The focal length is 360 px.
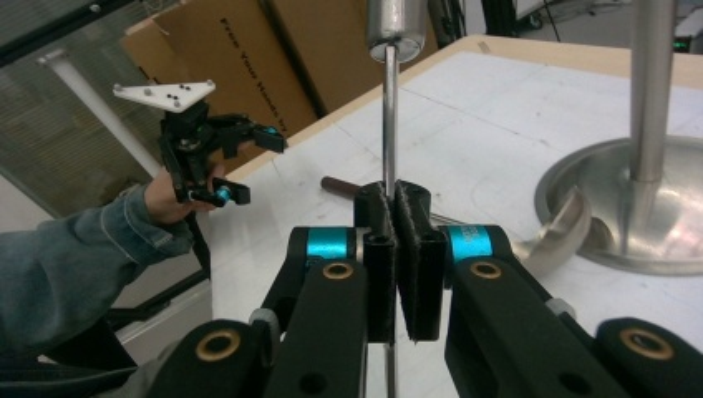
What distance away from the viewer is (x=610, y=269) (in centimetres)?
23.4

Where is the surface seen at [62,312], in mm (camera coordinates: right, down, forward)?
(-346, 137, 426)

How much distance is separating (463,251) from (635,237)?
0.740ft

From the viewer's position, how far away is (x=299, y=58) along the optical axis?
69.16 inches

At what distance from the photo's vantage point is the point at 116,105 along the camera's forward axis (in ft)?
8.522

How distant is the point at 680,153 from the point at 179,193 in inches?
17.37

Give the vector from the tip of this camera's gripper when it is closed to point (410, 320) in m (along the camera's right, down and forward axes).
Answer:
(0.005, 0.023, -0.025)

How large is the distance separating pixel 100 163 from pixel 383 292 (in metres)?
3.083

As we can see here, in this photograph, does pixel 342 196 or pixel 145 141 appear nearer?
pixel 342 196

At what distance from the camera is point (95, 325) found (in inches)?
19.92

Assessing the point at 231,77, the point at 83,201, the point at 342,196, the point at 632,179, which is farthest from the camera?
the point at 83,201

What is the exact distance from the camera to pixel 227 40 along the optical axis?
1.440 m

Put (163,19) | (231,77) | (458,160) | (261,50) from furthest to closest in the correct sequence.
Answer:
(261,50) → (231,77) → (163,19) → (458,160)

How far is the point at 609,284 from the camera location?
0.745 ft

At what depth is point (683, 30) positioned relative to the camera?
1.257 meters

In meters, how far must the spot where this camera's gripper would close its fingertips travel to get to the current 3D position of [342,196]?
0.318

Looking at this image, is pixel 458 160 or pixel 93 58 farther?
pixel 93 58

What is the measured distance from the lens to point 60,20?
0.955 m

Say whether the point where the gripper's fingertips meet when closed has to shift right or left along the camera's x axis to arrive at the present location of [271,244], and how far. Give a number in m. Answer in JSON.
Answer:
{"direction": "left", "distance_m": 0.103}

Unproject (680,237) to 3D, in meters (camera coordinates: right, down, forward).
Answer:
(0.208, 0.026, 0.226)

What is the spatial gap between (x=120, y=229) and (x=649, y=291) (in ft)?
1.704

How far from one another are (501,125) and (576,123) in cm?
7.5

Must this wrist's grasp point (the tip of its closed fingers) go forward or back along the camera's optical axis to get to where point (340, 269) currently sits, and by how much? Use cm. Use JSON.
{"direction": "back", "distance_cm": 4.1}

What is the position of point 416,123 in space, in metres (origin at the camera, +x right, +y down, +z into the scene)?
(0.089, -0.102, 0.494)

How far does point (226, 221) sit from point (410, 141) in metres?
0.277

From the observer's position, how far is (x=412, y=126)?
0.495m
